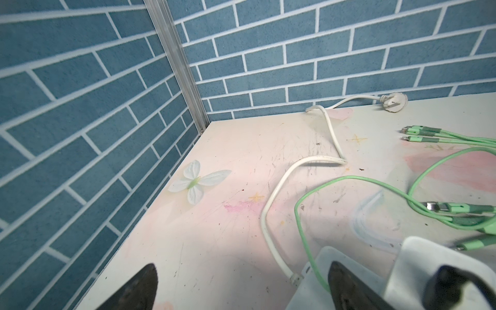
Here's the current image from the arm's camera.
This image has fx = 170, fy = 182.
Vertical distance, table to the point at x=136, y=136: 3.0 in
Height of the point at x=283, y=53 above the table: 4.5 in
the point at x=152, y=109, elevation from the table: 3.9 in
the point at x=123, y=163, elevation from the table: 2.2 in
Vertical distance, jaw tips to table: 4.0 in
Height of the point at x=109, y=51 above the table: 8.1 in
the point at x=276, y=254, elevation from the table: 0.0 in
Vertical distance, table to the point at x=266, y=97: 1.1 in
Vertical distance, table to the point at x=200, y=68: 4.8 in
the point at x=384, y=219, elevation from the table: 0.0 in
